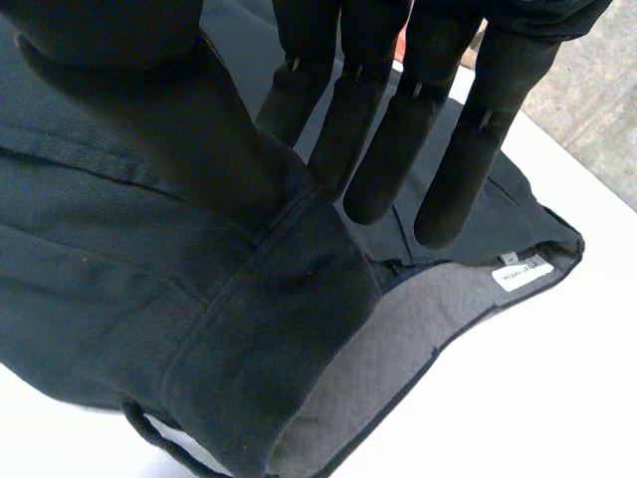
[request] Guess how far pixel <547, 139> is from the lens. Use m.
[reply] 0.626 m
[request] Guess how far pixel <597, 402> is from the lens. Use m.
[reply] 0.237 m
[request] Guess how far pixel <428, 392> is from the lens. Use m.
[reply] 0.191 m
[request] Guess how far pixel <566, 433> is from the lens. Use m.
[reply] 0.211 m
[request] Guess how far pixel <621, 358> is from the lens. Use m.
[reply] 0.277 m
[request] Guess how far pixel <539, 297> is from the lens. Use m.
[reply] 0.285 m
